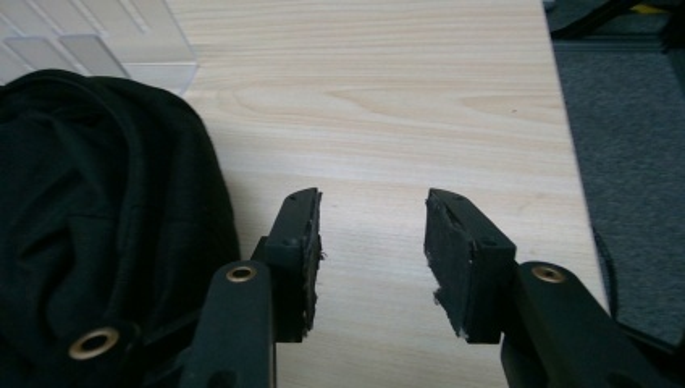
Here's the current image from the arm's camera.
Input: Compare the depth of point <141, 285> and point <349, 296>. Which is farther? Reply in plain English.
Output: Comparing how far point <141, 285> and point <349, 296> are from the camera, the farther is point <349, 296>.
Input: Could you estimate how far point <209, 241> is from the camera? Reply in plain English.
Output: The z-distance from the camera to point <209, 241> is 12.2 centimetres.
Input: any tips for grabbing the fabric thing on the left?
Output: Pinch a loose fold of the cloth and lift slowly, since it's likely to deform under the grip.
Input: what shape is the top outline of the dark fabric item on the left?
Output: rounded, dome-like
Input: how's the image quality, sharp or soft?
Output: It's a bit soft and grainy, but the main items are still easy to make out.
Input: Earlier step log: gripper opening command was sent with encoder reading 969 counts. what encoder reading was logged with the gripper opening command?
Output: The logged encoder reading was 969 counts.
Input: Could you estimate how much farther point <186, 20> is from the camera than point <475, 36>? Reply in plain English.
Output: With point <475, 36> set to zero depth, point <186, 20> sits at 7.2 centimetres.
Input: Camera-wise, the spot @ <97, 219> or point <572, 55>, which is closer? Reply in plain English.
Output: Between the spot @ <97, 219> and point <572, 55>, the one closer to the camera is the spot @ <97, 219>.
